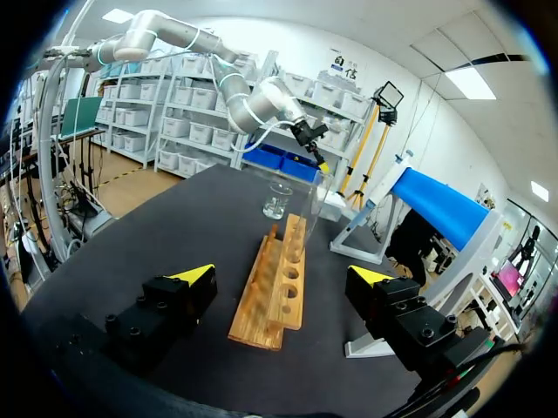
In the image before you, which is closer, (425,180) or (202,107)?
(425,180)

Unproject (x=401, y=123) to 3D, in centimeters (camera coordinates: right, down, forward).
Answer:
(167.9, -114.6, 202.2)

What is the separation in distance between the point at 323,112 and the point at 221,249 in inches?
82.88

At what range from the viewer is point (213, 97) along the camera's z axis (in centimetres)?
176.0

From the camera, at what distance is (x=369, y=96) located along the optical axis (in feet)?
6.413

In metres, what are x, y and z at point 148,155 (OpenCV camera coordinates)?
(-1.928, -0.702, 2.066)

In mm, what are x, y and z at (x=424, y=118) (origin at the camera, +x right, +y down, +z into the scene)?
(2124, -1283, 1928)

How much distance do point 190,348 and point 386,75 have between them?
2999mm

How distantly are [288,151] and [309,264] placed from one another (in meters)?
2.158

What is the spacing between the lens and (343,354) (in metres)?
0.191

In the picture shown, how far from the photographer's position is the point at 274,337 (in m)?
0.190

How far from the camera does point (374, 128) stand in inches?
81.91

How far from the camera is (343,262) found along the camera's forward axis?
1.366ft

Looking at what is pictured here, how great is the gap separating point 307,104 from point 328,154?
0.707 m

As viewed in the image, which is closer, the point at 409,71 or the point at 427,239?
the point at 427,239

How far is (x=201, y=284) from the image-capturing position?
85 mm

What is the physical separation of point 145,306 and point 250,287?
221mm

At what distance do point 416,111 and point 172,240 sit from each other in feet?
10.022

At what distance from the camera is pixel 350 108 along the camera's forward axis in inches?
63.97

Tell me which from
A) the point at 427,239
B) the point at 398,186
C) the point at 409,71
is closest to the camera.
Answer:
the point at 398,186

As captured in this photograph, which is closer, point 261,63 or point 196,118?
point 261,63

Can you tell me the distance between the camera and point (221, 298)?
237 millimetres

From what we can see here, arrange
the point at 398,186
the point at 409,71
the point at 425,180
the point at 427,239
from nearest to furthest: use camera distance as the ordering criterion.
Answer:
the point at 425,180
the point at 398,186
the point at 427,239
the point at 409,71
